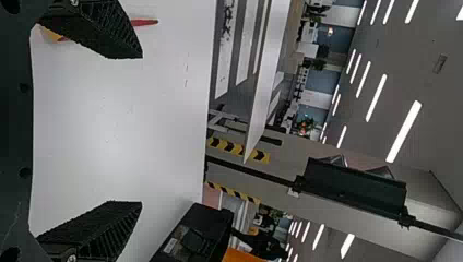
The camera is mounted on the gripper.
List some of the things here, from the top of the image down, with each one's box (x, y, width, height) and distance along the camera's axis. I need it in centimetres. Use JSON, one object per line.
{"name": "ceiling light", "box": [366, 74, 22, 48], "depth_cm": 571.5}
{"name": "ceiling light", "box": [387, 100, 35, 63], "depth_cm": 371.2}
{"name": "black electronic device", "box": [151, 204, 83, 58], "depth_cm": 71.1}
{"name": "ceiling light", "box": [341, 234, 14, 26], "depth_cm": 529.6}

